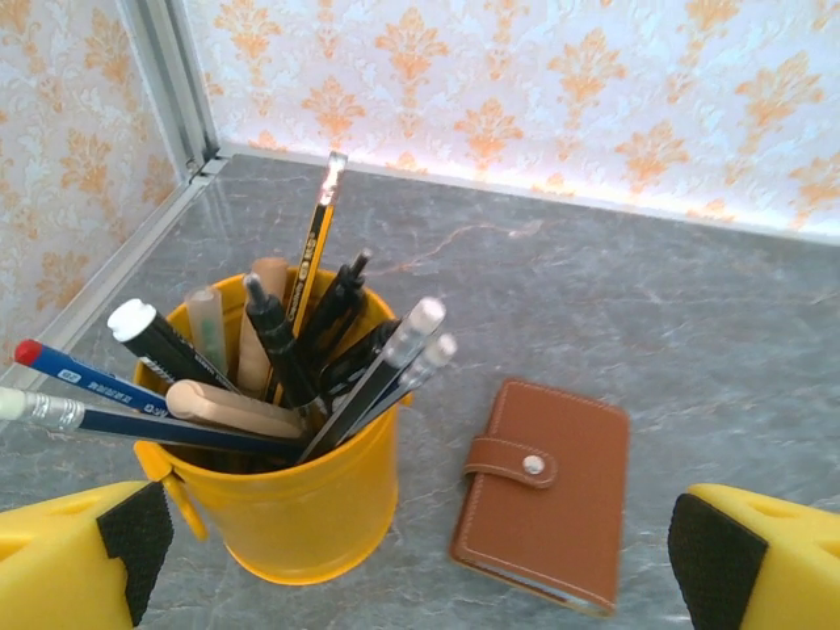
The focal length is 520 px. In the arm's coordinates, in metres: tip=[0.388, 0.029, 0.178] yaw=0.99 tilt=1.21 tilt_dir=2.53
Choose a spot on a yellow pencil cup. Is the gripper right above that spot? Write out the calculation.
Yellow pencil cup: at (309, 512)
Spot straight below the gripper: below the picture
Error right in the picture ~ -0.034 m
Error up in the picture ~ 0.035 m
Picture right, in the arm's axes = (cos(yaw), sin(yaw)) = (cos(0.99), sin(0.99)) = (0.549, 0.836)
Picture up, in the arm's axes = (-sin(yaw), cos(yaw)) = (-0.836, 0.549)
Move = error right * picture right + error up * picture up = -0.034 * (0.549, 0.836) + 0.035 * (-0.836, 0.549) = (-0.048, -0.009) m
Goal = tip + move = (0.388, 0.029) + (-0.048, -0.009) = (0.340, 0.020) m
Length of the move = sqrt((-0.048)**2 + (-0.009)**2) = 0.049 m
Lined up (within 0.02 m)? 0.049 >= 0.02, so no
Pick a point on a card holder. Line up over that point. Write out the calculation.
Card holder: at (541, 492)
Spot straight below the gripper: below the picture
Error right in the picture ~ 0.068 m
Error up in the picture ~ 0.070 m
Picture right, in the arm's axes = (cos(yaw), sin(yaw)) = (cos(0.99), sin(0.99)) = (0.549, 0.836)
Picture up, in the arm's axes = (-sin(yaw), cos(yaw)) = (-0.836, 0.549)
Move = error right * picture right + error up * picture up = 0.068 * (0.549, 0.836) + 0.070 * (-0.836, 0.549) = (-0.021, 0.095) m
Goal = tip + move = (0.388, 0.029) + (-0.021, 0.095) = (0.367, 0.124) m
Length of the move = sqrt((-0.021)**2 + 0.095**2) = 0.097 m
Lined up before the move (within 0.02 m)? 0.097 >= 0.02, so no
